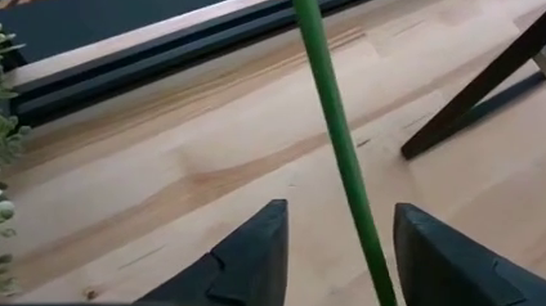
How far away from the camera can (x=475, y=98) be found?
214mm

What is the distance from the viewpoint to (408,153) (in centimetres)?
29.7

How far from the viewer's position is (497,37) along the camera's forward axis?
357mm

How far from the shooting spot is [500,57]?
190 millimetres

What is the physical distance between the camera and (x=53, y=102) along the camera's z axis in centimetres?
26.8

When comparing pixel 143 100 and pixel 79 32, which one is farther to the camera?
pixel 79 32

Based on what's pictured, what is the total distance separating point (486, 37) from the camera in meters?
0.355

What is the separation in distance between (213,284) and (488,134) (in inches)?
12.41

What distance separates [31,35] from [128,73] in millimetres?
1123

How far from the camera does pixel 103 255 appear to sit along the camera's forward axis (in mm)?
254

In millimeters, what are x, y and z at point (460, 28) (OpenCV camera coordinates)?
(165, -110, 354)

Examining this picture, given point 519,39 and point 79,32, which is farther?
point 79,32

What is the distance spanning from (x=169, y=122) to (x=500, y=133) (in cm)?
25.5

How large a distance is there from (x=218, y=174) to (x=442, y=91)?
0.624ft

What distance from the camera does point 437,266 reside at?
7.7 centimetres

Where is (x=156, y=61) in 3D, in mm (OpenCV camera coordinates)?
(-77, -61, 285)

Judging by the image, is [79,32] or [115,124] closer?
[115,124]
